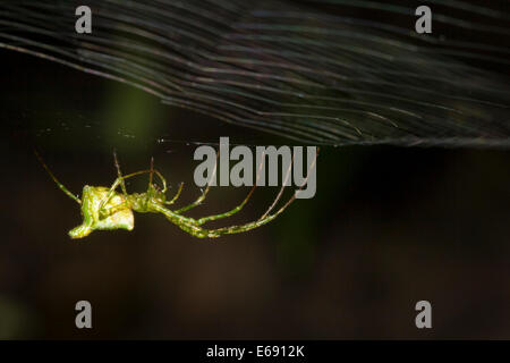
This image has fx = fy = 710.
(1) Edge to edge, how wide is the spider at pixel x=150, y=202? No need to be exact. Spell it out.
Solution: Seven millimetres
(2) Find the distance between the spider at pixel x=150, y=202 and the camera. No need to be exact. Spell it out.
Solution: Sixty-four millimetres
